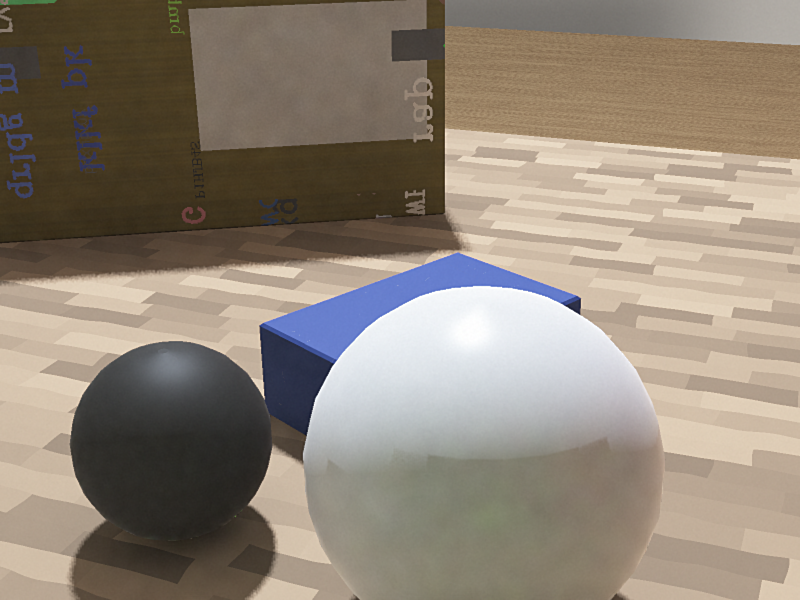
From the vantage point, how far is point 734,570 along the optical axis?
0.237m

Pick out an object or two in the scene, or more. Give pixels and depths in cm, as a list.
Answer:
- ball [483,454]: 18.1 cm

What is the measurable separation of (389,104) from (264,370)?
0.159 meters

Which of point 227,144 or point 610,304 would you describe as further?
point 227,144

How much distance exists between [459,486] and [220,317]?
190 mm

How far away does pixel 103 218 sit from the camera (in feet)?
1.387

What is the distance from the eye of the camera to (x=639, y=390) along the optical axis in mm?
200

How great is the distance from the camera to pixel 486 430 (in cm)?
18.2

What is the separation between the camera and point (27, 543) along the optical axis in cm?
24.9

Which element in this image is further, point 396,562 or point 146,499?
point 146,499

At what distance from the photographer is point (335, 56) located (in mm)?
412

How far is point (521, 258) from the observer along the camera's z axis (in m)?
0.399

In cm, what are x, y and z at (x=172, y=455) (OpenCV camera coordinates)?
(-4.5, 3.1, 22.6)

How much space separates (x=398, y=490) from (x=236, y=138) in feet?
0.846

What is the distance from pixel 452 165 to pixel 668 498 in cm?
26.6

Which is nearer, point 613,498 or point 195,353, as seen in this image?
point 613,498

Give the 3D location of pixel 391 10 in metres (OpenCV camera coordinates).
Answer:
(-0.003, -0.104, 0.408)

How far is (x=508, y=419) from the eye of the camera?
0.598ft
